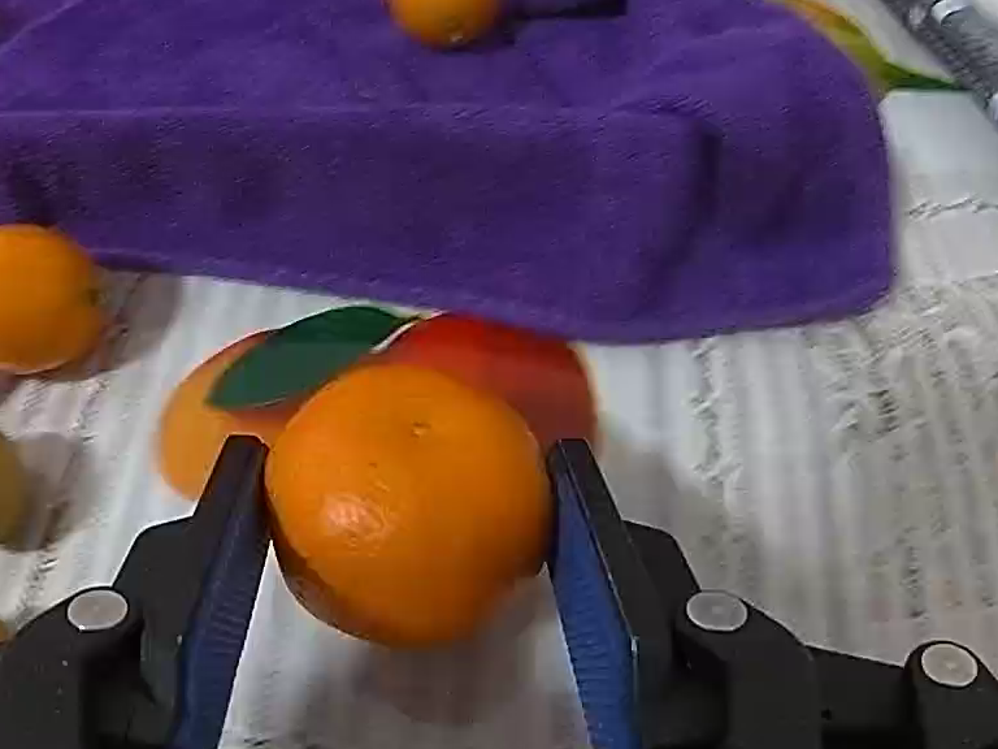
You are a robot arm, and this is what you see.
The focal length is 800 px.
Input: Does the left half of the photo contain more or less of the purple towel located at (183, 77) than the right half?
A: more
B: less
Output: A
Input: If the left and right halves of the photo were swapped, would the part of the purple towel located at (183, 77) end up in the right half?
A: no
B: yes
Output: B
